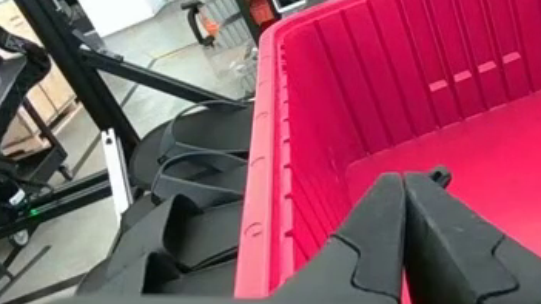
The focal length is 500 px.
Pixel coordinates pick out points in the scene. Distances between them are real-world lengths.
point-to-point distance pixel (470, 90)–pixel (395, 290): 0.54 metres.
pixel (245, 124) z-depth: 0.74 metres.
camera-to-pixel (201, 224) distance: 0.62 metres.
